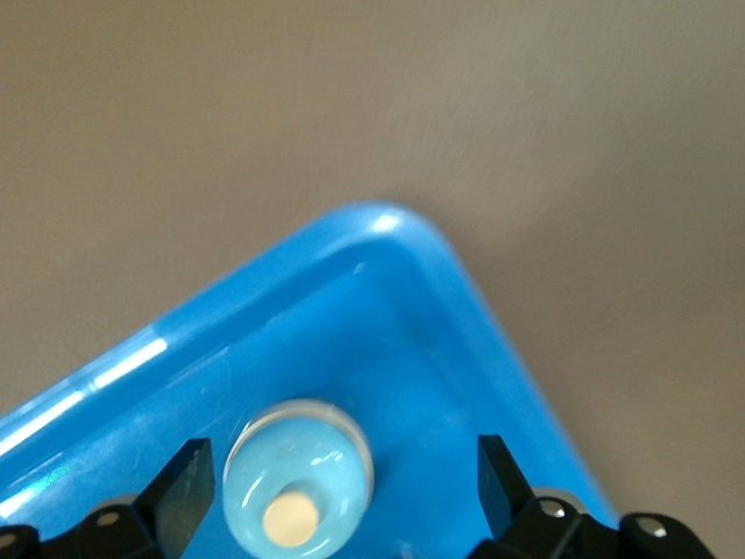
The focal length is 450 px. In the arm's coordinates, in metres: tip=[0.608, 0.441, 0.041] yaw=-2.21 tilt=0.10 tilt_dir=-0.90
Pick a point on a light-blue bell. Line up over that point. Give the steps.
Light-blue bell: pixel (296, 471)
Going straight down, the gripper lands at: (346, 431)
Gap right in the image ≈ -0.018 m
Gap up in the image ≈ -0.010 m
Image right, in the arm's axes = (cos(yaw), sin(yaw)) = (cos(-2.21), sin(-2.21)) = (-0.597, -0.803)
Image up, in the arm's axes = (-sin(yaw), cos(yaw)) = (0.803, -0.597)
Move = gap right × image right + gap up × image up = -0.018 × (-0.597, -0.803) + (-0.010) × (0.803, -0.597) = (0.003, 0.020) m
Goal = tip + move = (0.608, 0.441) + (0.003, 0.020) = (0.611, 0.461) m
Distance to move = √(0.003² + 0.020²) = 0.02022 m
Already lined up (within 0.02 m)? 0.02022 ≥ 0.02, so no
